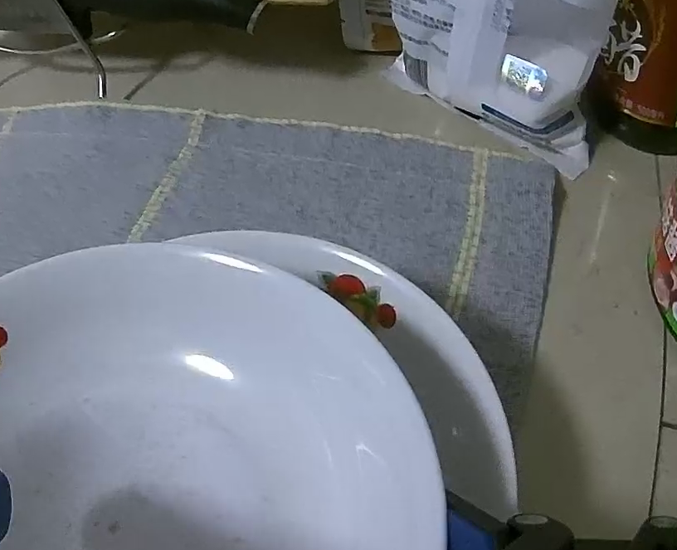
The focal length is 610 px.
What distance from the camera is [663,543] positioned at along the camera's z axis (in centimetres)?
7.6

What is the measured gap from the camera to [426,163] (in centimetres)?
27.1

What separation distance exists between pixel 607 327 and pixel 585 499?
0.065 metres

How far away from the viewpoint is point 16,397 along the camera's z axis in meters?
0.163

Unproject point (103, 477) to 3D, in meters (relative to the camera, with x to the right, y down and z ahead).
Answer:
(-0.063, 0.055, 0.153)

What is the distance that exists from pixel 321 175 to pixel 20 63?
0.934 ft

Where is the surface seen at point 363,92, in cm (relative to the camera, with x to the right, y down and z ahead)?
(1.6, -9.4, 31.0)

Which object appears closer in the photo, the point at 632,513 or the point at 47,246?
the point at 632,513

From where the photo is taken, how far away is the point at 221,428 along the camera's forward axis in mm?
156

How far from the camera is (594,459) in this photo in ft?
0.613

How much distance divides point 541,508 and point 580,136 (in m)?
0.162

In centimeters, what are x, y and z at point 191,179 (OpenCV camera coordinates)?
(-6.9, -4.6, 28.6)

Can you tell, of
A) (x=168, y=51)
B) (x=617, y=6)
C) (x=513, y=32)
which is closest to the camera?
(x=617, y=6)

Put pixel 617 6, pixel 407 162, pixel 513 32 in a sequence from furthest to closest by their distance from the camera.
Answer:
pixel 407 162, pixel 513 32, pixel 617 6

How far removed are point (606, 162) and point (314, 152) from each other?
5.42 inches

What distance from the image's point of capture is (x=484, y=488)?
0.433 ft

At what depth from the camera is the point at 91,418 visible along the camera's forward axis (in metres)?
0.162

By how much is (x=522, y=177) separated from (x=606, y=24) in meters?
0.077

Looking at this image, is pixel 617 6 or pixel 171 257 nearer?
pixel 171 257

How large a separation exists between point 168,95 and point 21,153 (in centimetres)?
9.4

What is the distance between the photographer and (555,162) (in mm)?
265

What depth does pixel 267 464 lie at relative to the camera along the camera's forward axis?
0.147m

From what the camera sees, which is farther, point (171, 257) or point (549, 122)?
point (549, 122)
